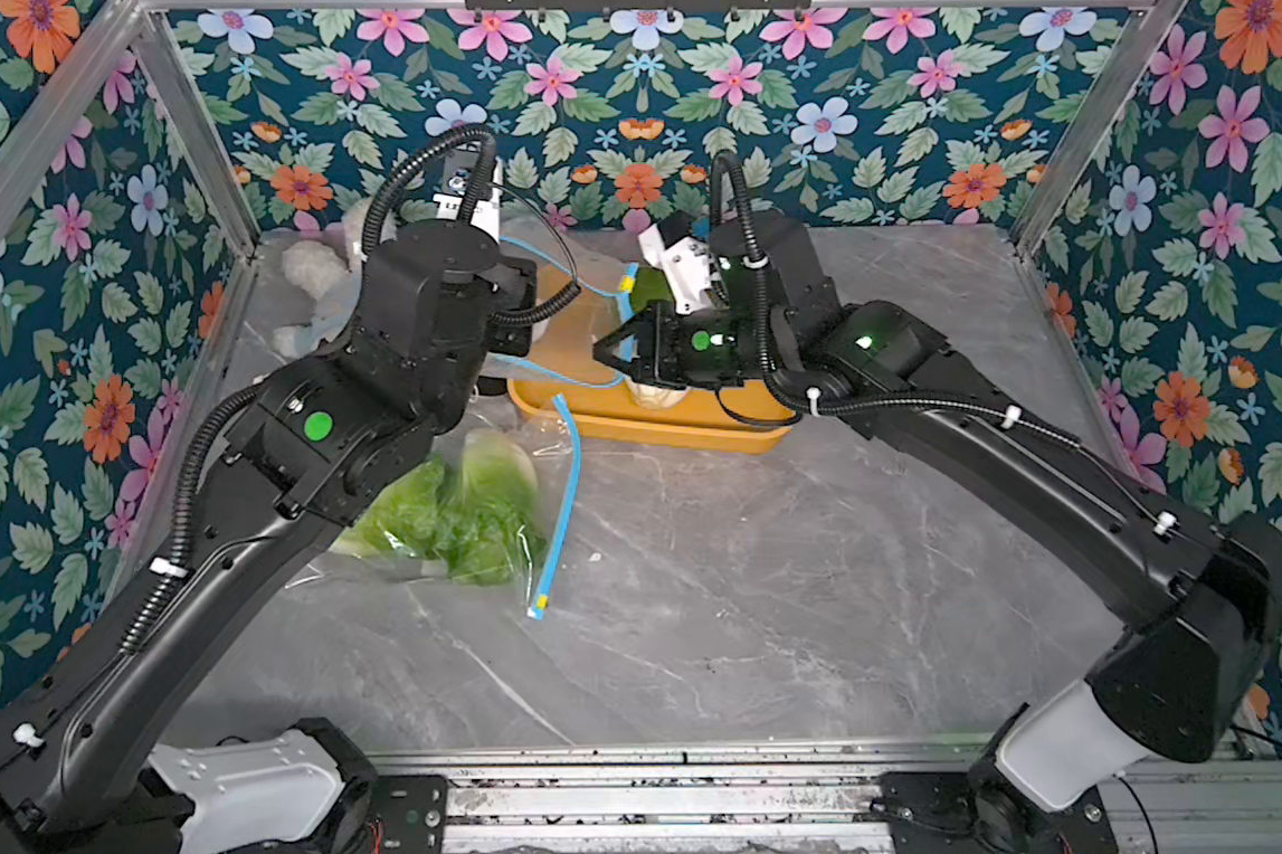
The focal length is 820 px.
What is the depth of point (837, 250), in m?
1.228
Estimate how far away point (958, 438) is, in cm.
49.3
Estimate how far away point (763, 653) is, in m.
0.851
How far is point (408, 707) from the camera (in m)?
0.821
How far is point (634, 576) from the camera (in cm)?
90.5
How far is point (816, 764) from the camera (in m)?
0.803
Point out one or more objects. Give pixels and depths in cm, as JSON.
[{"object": "aluminium base rail", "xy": [686, 822], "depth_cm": 76.2}]
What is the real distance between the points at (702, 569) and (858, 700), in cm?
19.9
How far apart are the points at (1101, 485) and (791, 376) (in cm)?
18.4
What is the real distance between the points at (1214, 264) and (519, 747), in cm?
90.6
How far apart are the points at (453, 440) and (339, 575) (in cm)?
18.2
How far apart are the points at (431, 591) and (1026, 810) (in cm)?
58.1
